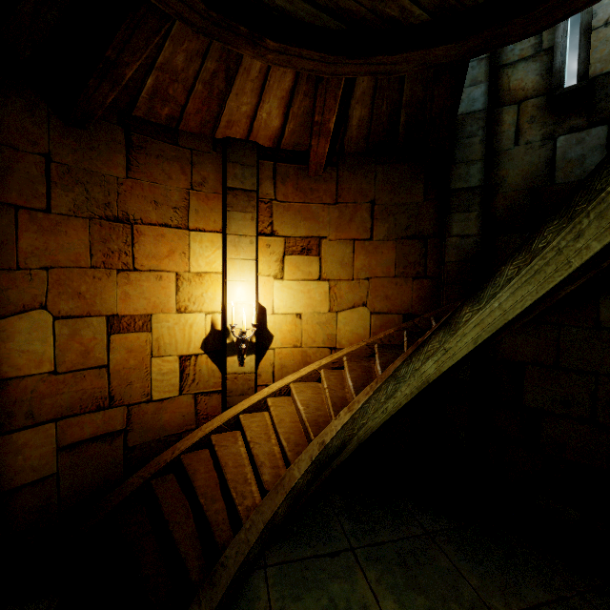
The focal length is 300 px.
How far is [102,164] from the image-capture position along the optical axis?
397cm

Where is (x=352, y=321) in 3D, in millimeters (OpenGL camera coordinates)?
(828, -293, -5352)

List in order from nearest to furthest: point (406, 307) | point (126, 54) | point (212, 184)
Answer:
point (126, 54) < point (212, 184) < point (406, 307)

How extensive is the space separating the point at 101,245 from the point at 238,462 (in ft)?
11.0

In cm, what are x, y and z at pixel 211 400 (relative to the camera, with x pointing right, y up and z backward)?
(-153, -156, -497)

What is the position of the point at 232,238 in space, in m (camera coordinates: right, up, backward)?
(-1.16, 1.05, -4.83)

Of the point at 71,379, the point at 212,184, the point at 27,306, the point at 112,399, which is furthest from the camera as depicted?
the point at 212,184

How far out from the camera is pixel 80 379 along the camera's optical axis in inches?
154

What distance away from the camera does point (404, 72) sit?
2.62 meters

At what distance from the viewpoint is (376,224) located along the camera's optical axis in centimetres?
521

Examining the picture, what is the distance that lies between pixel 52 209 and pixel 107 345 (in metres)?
1.78

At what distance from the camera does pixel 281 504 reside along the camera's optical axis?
268 centimetres

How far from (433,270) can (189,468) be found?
468cm

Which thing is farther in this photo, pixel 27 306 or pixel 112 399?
pixel 112 399

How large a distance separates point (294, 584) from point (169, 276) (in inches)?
166

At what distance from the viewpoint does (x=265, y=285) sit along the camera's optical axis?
17.0 feet

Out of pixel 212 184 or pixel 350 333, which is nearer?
pixel 212 184

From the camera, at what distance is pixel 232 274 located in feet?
16.0

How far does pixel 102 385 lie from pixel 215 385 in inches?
61.6

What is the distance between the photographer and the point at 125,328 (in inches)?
167

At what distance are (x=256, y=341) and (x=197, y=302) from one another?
44.9 inches

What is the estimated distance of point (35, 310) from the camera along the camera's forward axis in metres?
3.54

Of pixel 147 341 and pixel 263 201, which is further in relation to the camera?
pixel 263 201
